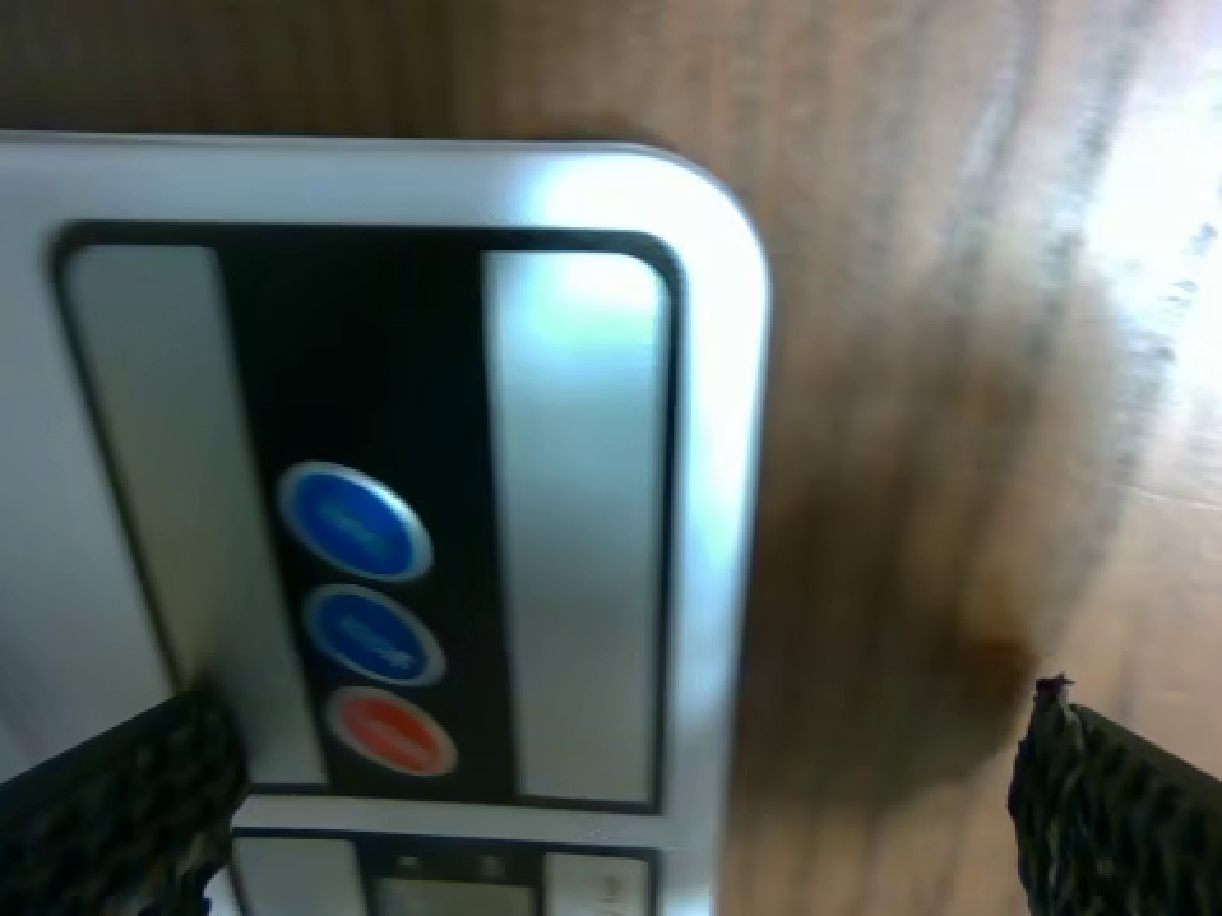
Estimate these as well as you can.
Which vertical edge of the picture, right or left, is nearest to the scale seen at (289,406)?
left
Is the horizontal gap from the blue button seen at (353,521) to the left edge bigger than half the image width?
no
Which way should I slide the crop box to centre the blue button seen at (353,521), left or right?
left
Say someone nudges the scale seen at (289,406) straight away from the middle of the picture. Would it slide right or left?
left
